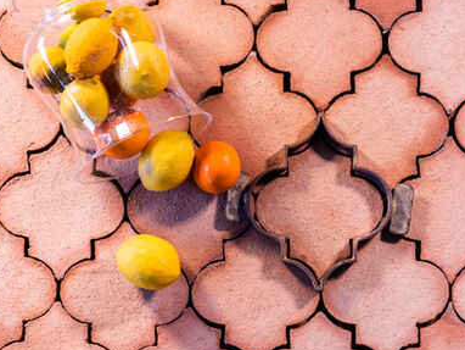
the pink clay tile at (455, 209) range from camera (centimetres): 104.6
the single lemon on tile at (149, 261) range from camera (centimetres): 96.0
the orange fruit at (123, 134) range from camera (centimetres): 93.4
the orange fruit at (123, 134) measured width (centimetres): 6.4
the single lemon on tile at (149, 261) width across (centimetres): 6.4
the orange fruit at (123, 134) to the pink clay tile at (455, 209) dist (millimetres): 432
